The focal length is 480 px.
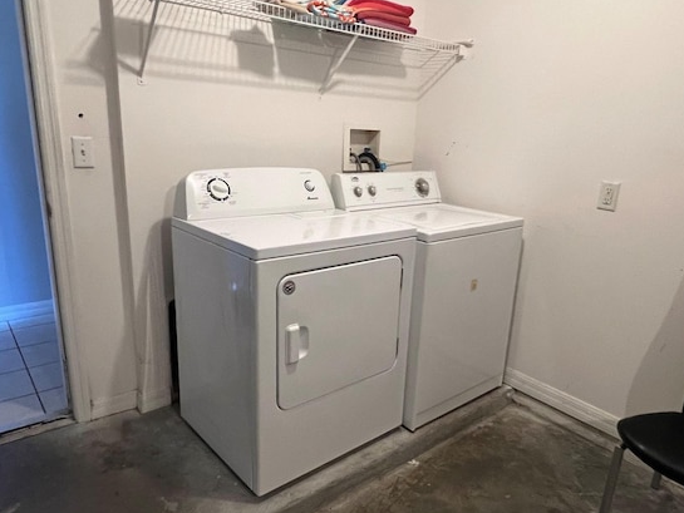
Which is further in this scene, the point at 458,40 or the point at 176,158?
the point at 458,40

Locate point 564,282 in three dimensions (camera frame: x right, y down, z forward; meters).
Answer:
(1.00, 0.12, 2.12)

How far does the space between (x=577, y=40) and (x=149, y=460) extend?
7.71 ft

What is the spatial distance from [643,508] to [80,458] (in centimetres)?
203

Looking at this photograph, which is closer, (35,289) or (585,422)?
(585,422)

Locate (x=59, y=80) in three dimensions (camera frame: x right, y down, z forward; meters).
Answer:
(-0.98, -0.61, 1.73)

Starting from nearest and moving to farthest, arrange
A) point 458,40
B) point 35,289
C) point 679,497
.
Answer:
point 679,497
point 458,40
point 35,289

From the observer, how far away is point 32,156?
121 inches

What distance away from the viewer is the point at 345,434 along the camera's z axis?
179 centimetres

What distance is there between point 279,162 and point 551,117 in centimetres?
123

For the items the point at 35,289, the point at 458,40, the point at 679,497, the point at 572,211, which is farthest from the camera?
the point at 35,289

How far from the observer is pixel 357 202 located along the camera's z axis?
2194 millimetres

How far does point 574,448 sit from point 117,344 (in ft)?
6.40

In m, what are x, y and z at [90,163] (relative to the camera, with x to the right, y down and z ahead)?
(-0.93, -0.34, 1.84)

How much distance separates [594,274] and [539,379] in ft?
1.95

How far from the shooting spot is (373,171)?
2.55 m

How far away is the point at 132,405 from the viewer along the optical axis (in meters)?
2.11

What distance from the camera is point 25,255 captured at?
10.3ft

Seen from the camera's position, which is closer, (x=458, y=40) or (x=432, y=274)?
(x=432, y=274)

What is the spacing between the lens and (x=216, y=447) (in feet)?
5.94

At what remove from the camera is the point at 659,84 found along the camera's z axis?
5.67 feet

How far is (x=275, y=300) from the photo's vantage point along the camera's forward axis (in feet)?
4.77

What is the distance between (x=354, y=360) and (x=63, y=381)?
1.37 metres
